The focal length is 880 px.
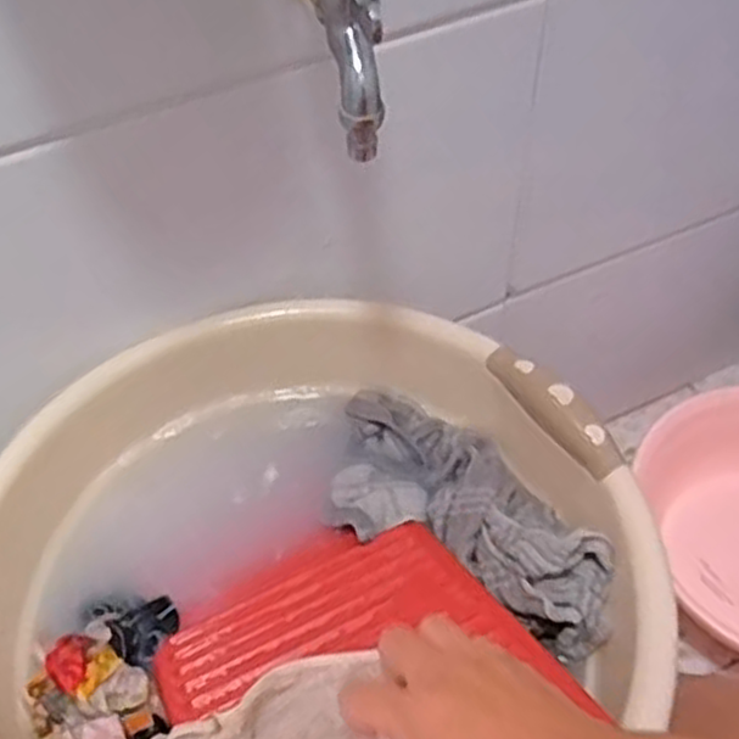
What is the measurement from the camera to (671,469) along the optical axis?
0.99m

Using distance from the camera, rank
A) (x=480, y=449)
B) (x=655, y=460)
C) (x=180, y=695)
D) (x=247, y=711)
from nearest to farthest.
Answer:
(x=247, y=711) < (x=180, y=695) < (x=480, y=449) < (x=655, y=460)

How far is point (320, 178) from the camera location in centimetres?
59.8

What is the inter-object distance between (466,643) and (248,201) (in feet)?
1.09

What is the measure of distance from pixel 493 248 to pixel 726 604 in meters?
0.48

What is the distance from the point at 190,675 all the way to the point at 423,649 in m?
0.19

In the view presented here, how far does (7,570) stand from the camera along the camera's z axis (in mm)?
564

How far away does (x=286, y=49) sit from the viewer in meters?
0.52

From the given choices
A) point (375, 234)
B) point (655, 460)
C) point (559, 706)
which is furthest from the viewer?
point (655, 460)

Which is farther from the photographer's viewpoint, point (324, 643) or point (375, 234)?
point (375, 234)

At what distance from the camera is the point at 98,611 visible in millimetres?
570

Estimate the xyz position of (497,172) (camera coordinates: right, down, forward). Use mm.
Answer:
(106, -164, 731)

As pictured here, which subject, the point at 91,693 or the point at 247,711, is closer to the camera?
the point at 247,711

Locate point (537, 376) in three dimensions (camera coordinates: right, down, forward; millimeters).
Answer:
(111, 5, 588)

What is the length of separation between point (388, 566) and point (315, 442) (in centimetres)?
13.8

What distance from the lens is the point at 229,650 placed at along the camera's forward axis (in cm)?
53.8

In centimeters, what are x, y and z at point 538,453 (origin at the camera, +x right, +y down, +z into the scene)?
(11.5, 5.7, 60.2)

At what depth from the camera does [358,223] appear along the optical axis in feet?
2.16

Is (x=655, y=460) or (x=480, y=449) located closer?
(x=480, y=449)

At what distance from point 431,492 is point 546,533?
0.377 feet

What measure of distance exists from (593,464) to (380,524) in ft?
0.48

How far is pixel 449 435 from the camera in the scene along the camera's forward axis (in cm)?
64.8

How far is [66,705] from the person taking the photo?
52.5cm
